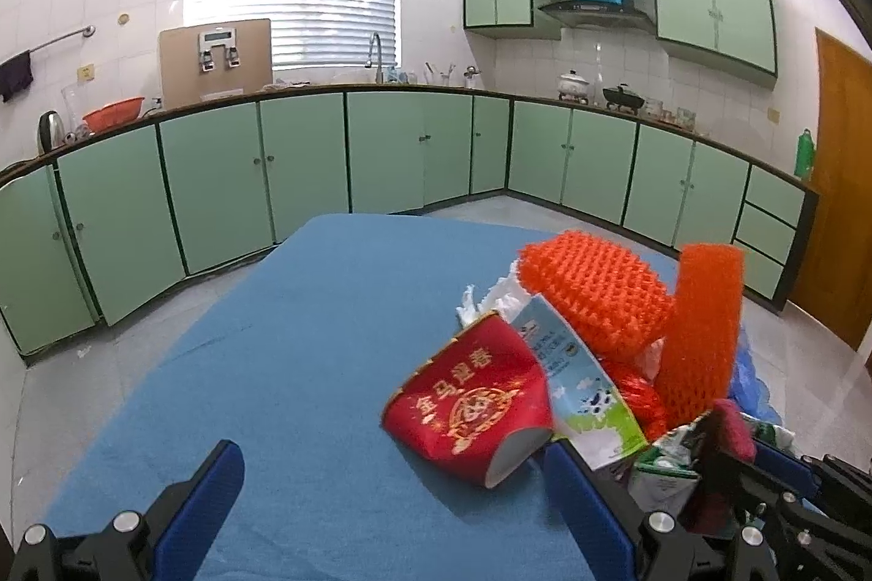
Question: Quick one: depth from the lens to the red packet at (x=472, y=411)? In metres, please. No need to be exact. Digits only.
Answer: 0.20

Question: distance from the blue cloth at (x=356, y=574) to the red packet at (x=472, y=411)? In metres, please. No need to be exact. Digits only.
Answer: 0.11

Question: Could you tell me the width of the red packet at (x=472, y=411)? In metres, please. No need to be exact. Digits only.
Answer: 0.08

